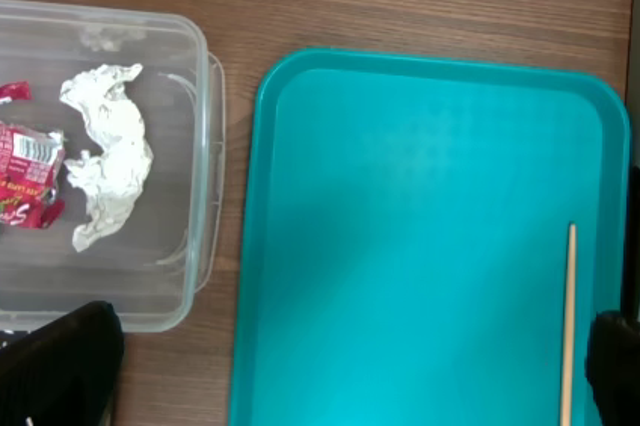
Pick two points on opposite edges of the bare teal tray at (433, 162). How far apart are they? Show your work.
Real span ≈ 30.5 cm
Opposite edges: (245, 234), (621, 263)
Span in the image = √((621 − 245)² + (263 − 234)²) = 377 px
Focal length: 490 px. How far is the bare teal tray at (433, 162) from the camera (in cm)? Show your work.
Distance from the camera = focal length × real span ÷ span in the image = 490 × 30.5 ÷ 377 = 39.6 cm
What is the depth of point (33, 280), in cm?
37.0
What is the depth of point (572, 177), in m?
0.41
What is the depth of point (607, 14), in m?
0.42
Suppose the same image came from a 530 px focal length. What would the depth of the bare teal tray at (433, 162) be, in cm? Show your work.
Distance from the camera = focal length × real span ÷ span in the image = 530 × 30.5 ÷ 377 = 42.9 cm
